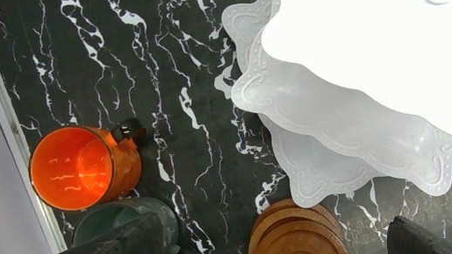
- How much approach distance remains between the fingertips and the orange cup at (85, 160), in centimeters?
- About 21.9 cm.
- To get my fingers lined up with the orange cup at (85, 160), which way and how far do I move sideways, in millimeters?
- It comes to 229 mm to the left.
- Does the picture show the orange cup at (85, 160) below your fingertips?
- No.
